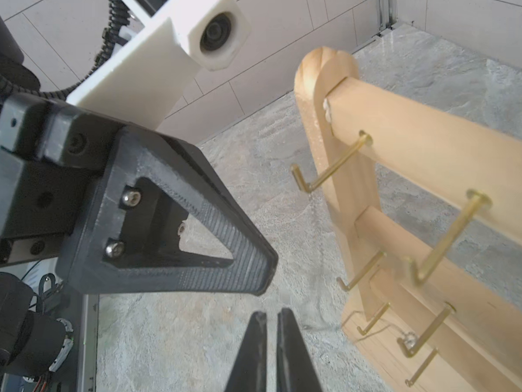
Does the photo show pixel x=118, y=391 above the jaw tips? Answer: no
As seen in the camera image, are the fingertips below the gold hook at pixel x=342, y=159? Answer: yes
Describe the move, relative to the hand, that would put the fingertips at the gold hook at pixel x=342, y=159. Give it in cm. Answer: 2.8 to the right, then 3.4 up, then 4.1 forward
